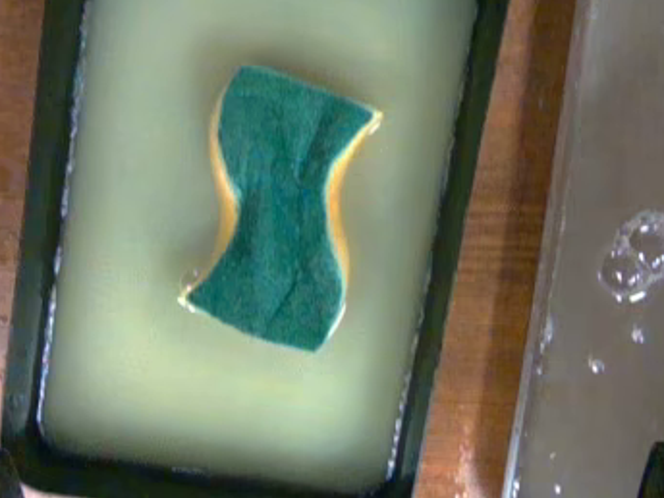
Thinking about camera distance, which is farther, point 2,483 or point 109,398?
point 109,398

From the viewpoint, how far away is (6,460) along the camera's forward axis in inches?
3.60

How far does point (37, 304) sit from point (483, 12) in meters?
0.248

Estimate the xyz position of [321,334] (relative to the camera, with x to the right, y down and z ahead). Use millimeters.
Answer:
(-5, 39, 286)

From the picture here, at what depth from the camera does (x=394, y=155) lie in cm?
30.5

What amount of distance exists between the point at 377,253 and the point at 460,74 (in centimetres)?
9.5

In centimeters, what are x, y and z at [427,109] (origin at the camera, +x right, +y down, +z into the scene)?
(4.6, -6.7, 30.4)

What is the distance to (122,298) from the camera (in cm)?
30.8

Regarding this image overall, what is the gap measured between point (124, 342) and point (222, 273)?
0.068 m

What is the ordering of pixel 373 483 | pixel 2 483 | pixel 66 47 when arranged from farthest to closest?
1. pixel 373 483
2. pixel 66 47
3. pixel 2 483

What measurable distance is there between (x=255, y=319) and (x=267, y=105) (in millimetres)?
95

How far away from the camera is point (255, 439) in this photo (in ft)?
1.033

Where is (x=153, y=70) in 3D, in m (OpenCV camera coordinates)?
(-0.085, -0.085, 0.299)

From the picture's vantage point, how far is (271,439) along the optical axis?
315 mm

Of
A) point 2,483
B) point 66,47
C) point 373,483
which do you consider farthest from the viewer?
point 373,483

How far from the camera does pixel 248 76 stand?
27.3 centimetres

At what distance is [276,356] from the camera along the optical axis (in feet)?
1.023

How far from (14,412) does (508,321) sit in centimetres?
24.3

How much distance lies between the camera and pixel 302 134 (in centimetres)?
28.0

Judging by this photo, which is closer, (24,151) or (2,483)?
(2,483)

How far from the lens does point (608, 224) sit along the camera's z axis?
0.315 meters

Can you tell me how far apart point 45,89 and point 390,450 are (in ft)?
0.772

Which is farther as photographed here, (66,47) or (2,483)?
(66,47)
